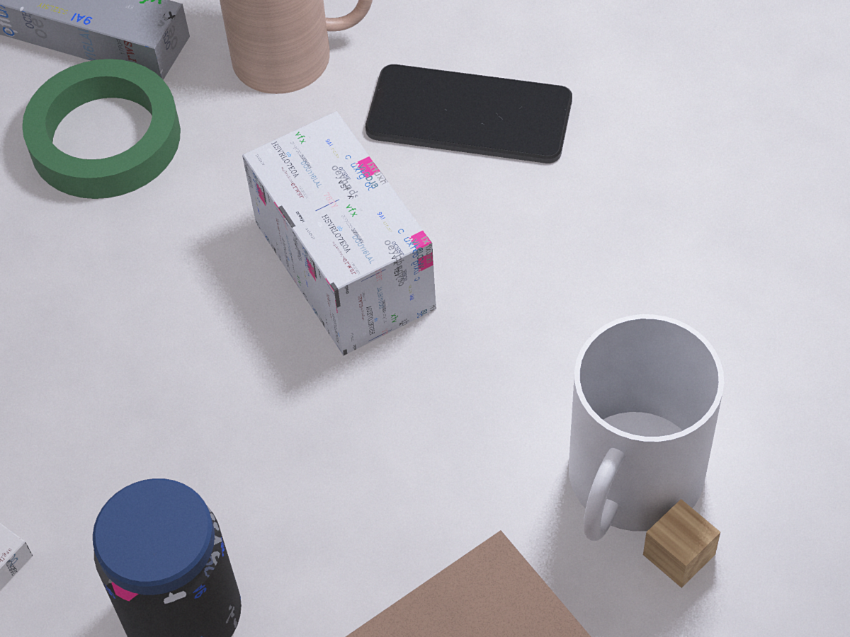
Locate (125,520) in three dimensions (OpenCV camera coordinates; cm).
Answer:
(-16.5, 11.1, 96.8)

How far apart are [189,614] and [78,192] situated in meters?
0.372

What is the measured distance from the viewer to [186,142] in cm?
125.9

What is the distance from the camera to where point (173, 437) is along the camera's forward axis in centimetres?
112.7

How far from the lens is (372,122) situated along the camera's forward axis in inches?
49.28

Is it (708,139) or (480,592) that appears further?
(708,139)

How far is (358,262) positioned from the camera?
1.101 metres

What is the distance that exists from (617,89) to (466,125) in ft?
0.380

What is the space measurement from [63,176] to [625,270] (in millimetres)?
394

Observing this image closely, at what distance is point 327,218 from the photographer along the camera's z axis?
1.121 meters

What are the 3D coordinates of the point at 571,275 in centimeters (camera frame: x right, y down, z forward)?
(9.9, -2.9, 118.3)

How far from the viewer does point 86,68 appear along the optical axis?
4.165 ft

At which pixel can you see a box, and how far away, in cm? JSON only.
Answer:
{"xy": [341, 232], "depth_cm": 111.4}

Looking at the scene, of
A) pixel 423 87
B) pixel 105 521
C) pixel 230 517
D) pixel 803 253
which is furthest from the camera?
pixel 423 87

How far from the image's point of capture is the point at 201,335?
1168mm

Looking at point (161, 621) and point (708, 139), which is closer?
point (161, 621)

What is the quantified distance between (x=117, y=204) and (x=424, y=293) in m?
0.239

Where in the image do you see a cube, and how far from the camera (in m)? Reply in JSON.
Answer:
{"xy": [681, 543], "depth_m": 1.038}

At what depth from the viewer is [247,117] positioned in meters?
1.269
